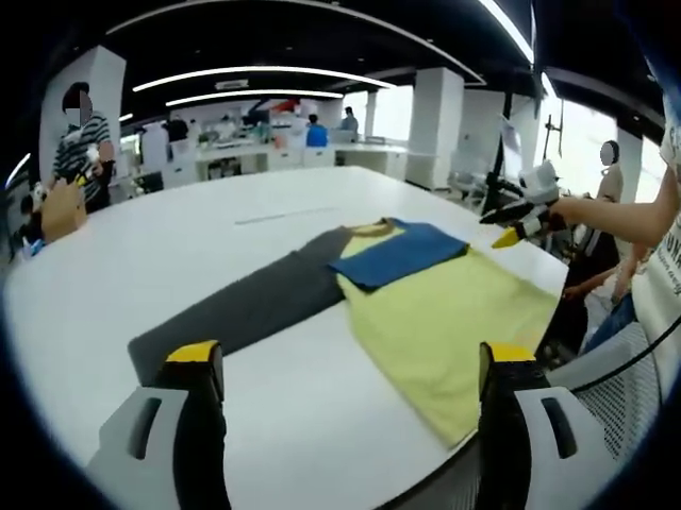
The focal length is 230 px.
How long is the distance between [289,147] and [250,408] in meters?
2.560

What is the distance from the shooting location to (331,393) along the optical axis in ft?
0.605

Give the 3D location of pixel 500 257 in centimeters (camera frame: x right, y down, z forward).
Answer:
(35.3, 1.8, 44.6)

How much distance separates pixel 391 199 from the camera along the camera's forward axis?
0.742 m

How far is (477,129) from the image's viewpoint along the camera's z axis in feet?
12.579

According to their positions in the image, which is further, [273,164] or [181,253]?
[273,164]

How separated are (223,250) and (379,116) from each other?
615.8 centimetres

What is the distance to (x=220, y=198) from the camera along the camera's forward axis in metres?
0.663

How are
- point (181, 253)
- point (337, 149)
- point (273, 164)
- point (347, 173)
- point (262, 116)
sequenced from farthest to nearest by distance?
point (262, 116), point (337, 149), point (273, 164), point (347, 173), point (181, 253)

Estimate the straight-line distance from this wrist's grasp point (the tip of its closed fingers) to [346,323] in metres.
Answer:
0.149

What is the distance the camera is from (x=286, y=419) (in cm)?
15.5

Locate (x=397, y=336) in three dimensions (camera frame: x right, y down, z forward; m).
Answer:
(0.057, 0.103, 0.253)

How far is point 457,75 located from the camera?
318.6 cm

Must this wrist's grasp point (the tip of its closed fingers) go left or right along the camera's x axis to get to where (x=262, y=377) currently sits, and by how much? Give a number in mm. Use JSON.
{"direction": "left", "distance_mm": 86}

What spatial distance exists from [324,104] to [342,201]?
6739 millimetres

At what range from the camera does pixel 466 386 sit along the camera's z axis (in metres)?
0.187

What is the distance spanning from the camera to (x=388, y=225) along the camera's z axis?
52.4cm

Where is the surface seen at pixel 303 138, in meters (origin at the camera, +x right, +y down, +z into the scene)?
(-0.538, -1.295, 2.362)

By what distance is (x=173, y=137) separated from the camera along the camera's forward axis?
109.30 inches

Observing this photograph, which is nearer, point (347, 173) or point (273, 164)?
point (347, 173)

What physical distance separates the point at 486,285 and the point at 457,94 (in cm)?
484.0

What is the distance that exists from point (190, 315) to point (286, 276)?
0.522 ft

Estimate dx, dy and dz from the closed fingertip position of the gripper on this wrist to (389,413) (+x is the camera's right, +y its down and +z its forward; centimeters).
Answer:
(4.0, 10.2, 4.3)

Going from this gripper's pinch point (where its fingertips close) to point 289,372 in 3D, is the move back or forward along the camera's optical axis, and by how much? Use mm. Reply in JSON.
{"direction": "forward", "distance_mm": 76}

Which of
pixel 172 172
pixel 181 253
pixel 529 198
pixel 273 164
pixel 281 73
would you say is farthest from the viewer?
pixel 281 73

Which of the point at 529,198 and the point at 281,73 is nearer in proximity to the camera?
the point at 529,198

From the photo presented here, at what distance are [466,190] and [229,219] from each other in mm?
3258
